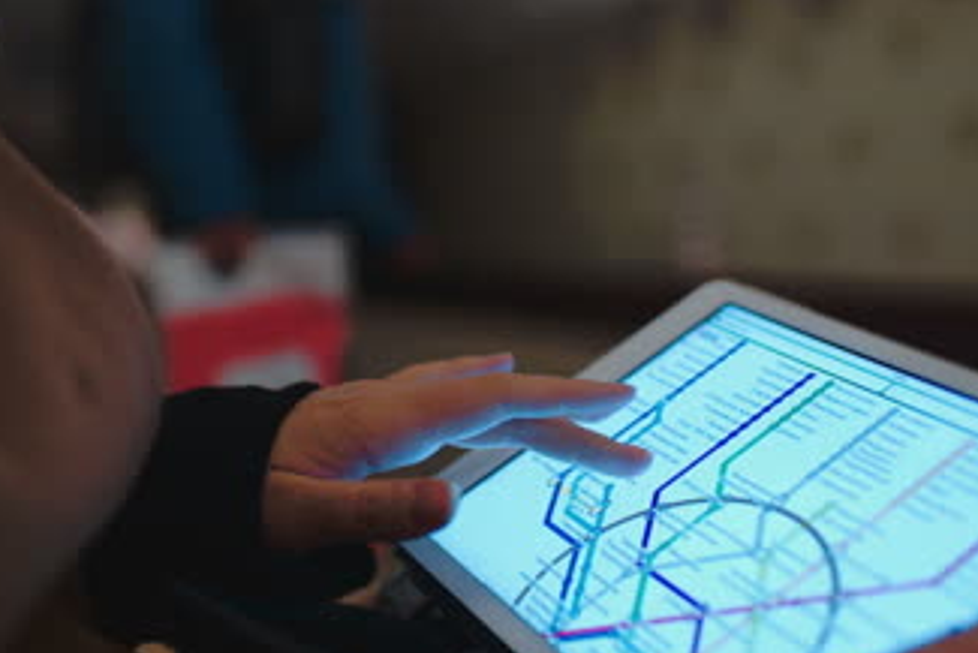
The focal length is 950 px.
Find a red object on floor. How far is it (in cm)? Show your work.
Pixel: (257, 341)
Edges: (164, 350), (347, 332)
Apparent span = √((347 − 164)² + (350 − 332)²) = 184 px
True span ≈ 26.0 cm
Depth = focal length × true span ÷ apparent span = 950 × 26.0 ÷ 184 = 134.2 cm
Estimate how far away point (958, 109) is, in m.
1.64
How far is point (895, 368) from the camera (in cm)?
51.1
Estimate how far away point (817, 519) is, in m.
0.47
